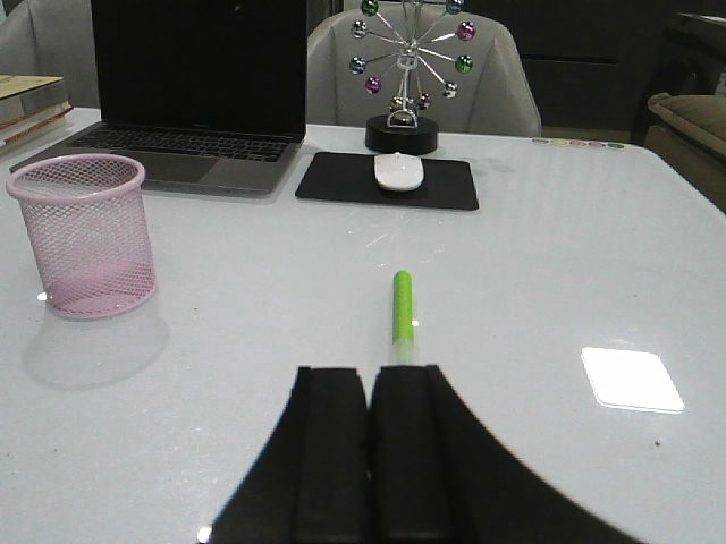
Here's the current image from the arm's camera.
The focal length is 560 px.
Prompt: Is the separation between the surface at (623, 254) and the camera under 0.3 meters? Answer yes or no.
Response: No

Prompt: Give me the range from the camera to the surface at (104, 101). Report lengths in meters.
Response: Approx. 0.811 meters

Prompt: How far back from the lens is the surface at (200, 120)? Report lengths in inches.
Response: Approx. 31.7 inches

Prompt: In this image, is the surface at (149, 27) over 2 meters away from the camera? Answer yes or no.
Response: No

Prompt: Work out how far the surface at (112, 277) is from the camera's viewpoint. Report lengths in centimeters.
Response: Approx. 40.8 centimeters

